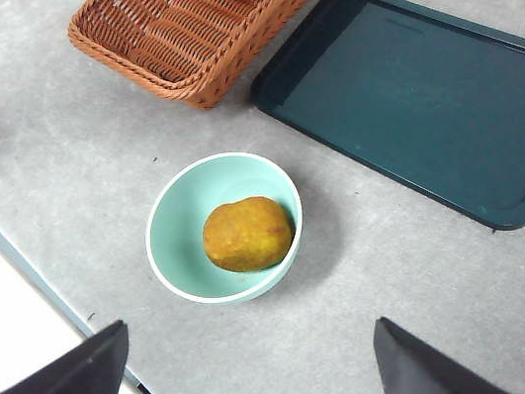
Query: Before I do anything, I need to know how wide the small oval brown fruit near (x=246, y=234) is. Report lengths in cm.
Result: The physical width of the small oval brown fruit near (x=246, y=234) comes out to 6.9 cm.
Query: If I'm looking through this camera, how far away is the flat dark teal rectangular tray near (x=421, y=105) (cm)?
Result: The flat dark teal rectangular tray near (x=421, y=105) appears at a camera distance of 38.1 cm.
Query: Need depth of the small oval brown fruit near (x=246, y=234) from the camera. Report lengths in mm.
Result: Along the camera's viewing axis, the small oval brown fruit near (x=246, y=234) is 328 mm out.
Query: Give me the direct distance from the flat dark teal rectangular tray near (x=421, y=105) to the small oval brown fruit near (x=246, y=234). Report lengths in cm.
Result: distance from the flat dark teal rectangular tray near (x=421, y=105) to the small oval brown fruit near (x=246, y=234) is roughly 19.1 cm
